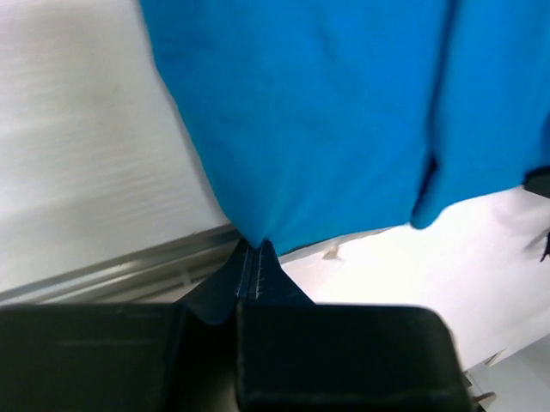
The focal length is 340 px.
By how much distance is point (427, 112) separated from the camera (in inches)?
6.07

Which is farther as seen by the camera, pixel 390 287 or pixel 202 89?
pixel 390 287

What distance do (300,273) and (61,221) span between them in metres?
0.119

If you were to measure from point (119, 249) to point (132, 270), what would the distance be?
0.014m

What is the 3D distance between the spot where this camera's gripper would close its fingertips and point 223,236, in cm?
1.6

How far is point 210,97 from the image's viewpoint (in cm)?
10.6

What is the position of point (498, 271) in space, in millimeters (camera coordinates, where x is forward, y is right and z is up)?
(329, 226, -62)

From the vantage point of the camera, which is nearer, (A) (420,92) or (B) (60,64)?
(B) (60,64)

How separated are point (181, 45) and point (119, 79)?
0.020m

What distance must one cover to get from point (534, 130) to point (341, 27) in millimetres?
152

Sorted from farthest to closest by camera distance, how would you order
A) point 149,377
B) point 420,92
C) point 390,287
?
point 390,287, point 420,92, point 149,377

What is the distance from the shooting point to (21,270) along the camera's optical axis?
0.121 meters

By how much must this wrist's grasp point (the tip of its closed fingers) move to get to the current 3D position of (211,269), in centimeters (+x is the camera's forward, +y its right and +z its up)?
(1.3, -2.2, -1.2)

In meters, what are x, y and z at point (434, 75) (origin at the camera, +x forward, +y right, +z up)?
(0.143, 0.071, 0.057)

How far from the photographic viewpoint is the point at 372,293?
0.801ft

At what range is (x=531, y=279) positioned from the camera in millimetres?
397

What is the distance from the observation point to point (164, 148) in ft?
0.375

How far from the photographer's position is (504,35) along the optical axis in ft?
0.465

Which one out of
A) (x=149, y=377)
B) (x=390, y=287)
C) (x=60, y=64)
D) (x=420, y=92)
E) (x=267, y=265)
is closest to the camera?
(x=149, y=377)

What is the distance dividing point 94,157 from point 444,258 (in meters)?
0.248

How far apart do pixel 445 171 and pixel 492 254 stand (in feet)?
0.541

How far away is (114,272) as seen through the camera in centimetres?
13.9

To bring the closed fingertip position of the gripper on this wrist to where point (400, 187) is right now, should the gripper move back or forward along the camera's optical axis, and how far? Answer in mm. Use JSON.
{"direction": "forward", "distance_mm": 25}

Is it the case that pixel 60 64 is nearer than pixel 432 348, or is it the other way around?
pixel 432 348

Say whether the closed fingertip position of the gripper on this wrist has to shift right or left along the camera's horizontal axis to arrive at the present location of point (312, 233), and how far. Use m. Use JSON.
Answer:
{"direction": "right", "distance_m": 0.026}

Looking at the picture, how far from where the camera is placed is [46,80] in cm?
8.9

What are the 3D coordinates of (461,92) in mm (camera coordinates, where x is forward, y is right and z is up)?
(152, 88, 53)
